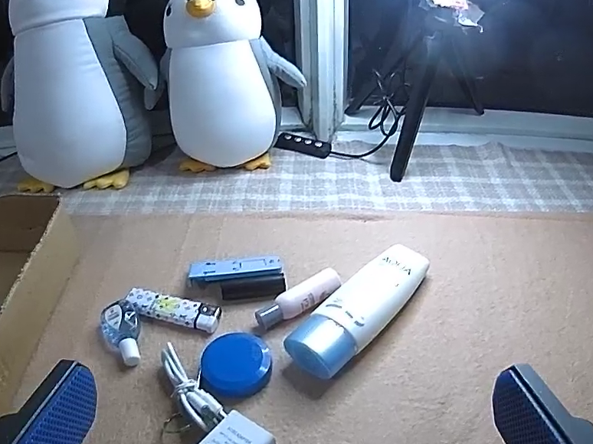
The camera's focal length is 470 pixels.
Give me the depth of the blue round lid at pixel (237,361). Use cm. 31.6 cm.
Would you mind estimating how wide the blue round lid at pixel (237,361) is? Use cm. 5.0 cm
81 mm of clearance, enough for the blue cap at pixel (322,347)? yes
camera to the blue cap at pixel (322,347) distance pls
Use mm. I'd say 305 mm.
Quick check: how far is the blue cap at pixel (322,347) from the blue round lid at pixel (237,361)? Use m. That's roughly 0.060 m.
